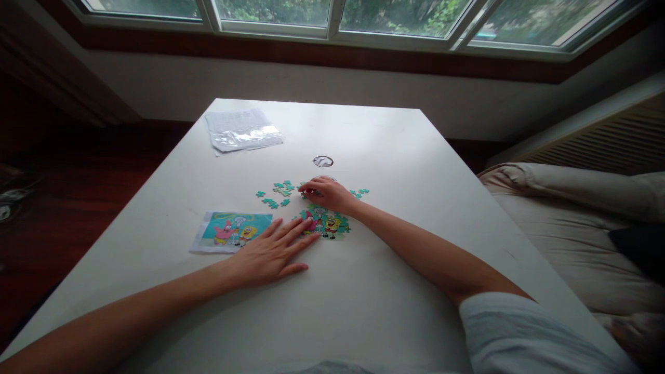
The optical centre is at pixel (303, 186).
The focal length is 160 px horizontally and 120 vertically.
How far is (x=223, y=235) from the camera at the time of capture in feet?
1.116

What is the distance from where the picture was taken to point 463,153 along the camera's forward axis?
1.506 meters

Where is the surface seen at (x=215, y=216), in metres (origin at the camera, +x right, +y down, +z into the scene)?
(-0.198, 0.091, 0.365)

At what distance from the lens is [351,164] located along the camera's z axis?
486 millimetres

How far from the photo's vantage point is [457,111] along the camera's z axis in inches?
55.92

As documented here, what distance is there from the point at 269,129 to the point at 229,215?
412 millimetres

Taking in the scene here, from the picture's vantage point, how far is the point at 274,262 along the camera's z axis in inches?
11.02

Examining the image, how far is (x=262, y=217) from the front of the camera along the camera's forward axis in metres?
0.366

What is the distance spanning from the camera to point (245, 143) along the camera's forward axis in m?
0.518

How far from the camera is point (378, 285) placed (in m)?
0.289

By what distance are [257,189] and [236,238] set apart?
156mm

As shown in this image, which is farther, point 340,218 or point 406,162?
point 406,162

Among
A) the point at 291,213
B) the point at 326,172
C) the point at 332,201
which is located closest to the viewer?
the point at 332,201

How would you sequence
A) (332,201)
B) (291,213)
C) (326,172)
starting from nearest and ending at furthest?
(332,201) < (291,213) < (326,172)

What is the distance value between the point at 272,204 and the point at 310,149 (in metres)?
0.271

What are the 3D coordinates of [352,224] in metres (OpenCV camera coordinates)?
(0.110, 0.115, 0.364)

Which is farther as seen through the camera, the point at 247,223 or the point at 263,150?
the point at 263,150

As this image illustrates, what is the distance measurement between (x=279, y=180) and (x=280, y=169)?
5.2 centimetres

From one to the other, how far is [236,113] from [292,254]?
2.246 feet

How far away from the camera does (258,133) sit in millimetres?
550

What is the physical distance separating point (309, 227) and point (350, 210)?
3.96 inches

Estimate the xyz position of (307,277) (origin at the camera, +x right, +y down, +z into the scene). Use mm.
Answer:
(7, 218, 289)
